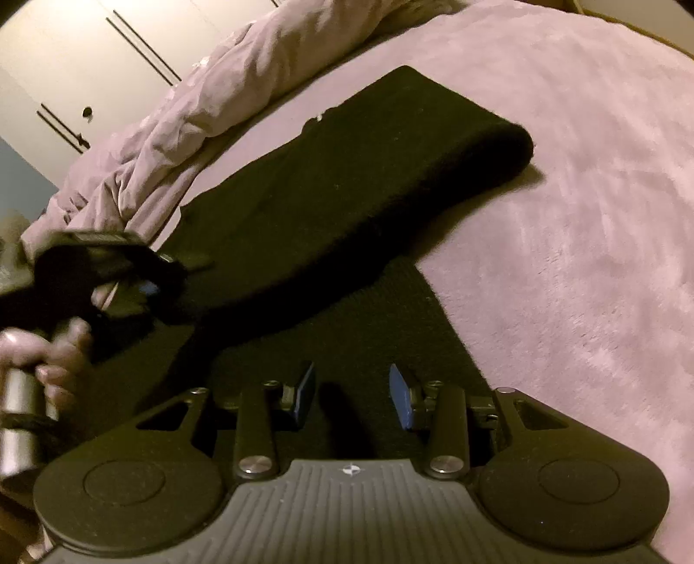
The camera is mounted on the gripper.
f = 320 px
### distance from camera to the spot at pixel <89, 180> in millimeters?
Around 643 millimetres.

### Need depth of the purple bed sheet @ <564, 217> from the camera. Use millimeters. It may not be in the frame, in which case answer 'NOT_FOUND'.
148 millimetres, roughly.

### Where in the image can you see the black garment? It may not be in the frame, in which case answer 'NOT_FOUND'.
<347, 182>

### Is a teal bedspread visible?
nope

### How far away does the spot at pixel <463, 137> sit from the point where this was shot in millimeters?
It's about 165 millimetres away.

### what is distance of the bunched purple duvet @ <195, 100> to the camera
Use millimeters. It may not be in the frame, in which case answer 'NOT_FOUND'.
I'd say 423 millimetres.

